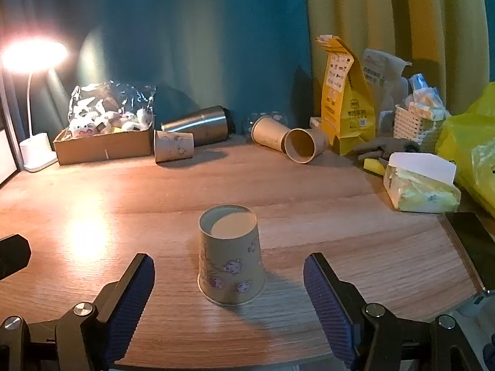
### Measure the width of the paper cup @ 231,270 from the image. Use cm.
Looks like 5.6 cm.

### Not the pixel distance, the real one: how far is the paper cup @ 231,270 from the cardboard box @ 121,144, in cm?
About 47.3 cm, straight-line.

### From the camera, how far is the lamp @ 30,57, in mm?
Depth: 473 mm.

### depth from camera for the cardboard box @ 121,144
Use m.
0.587 m.

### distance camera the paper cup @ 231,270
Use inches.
I'd estimate 9.1 in.

